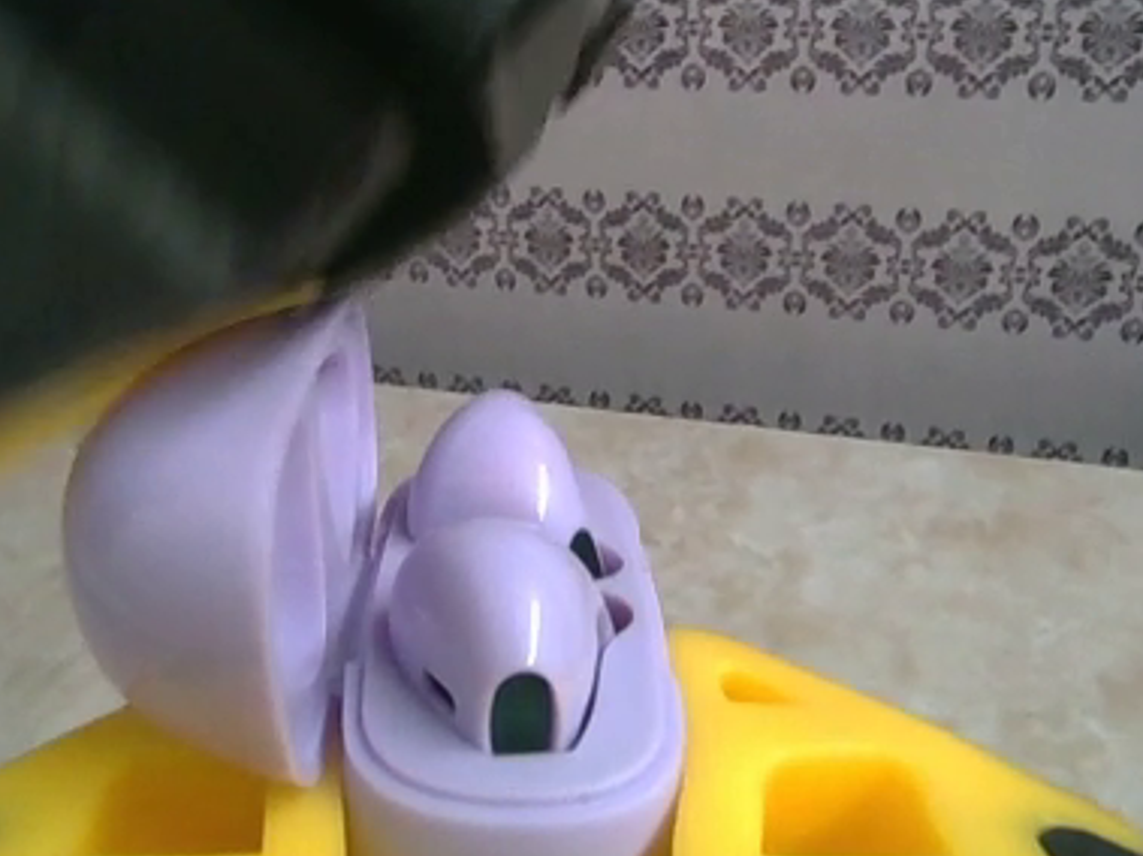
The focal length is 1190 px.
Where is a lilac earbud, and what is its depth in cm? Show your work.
Pixel: (496, 616)
Edge pixels: (497, 519), (497, 752)
Size in pixels = 752 - 519 = 233 px
Physical size ≈ 1.3 cm
Distance = focal length * physical size / size in pixels = 1190 * 1.3 / 233 = 6.6 cm
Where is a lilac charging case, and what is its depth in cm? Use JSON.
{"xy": [233, 550], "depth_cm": 6.4}
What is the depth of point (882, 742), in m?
0.071
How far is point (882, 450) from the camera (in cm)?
61.9
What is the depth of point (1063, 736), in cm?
43.2
